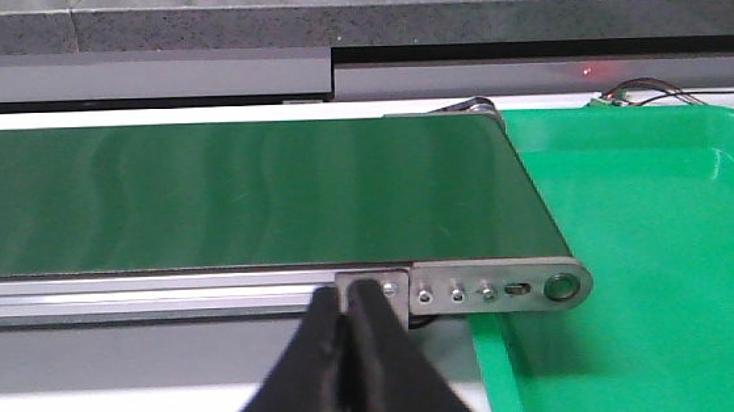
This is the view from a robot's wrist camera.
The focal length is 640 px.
### sideways move needed to align with the green tray near [634, 290]? Measure in inches. Roughly is fine. Don't use digits.
six inches right

### sideways move needed to align with the belt near [214, 192]? Measure in inches. Roughly is fine. Don't use digits.
three inches left

### By how much should the gripper move forward to bring its tips level with the belt near [214, 192]? Measure in inches. Roughly is fine. Don't use digits.
nine inches

### how far in front of the tool tip is the green tray near [634, 290], along the approach
Measure in inches. Roughly is fine. Don't use digits.
nine inches

